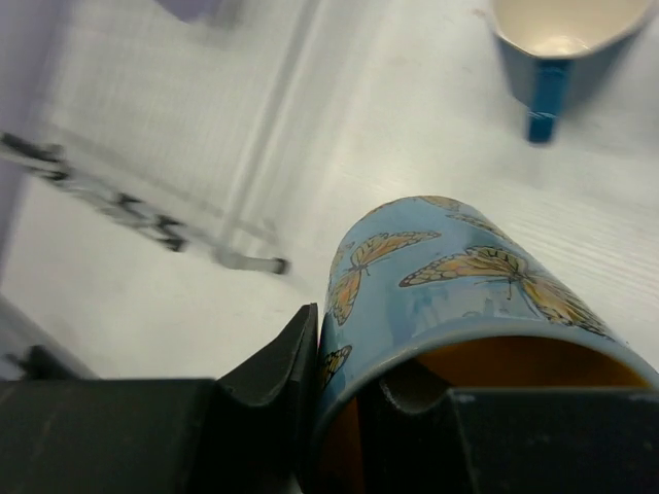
How far into the scene is point <543, 154>, counting from the camera in cm? 30.0 cm
camera to point <304, 220> distance pls
Report lengths in cm. 38.5 cm
depth of point <542, 232>
Report lengths in cm. 29.7 cm
At what distance from the camera does point <580, 363> appear in cm? 12.1 cm
What's the depth to point <341, 149> in cm? 37.3 cm
Depth ordering question: point <611, 174> in front of point <252, 94> relative to the camera? Return a boolean. true
If I drew a straight line from point <543, 154> to point <341, 149>, how long would it be in cm? 16.8 cm
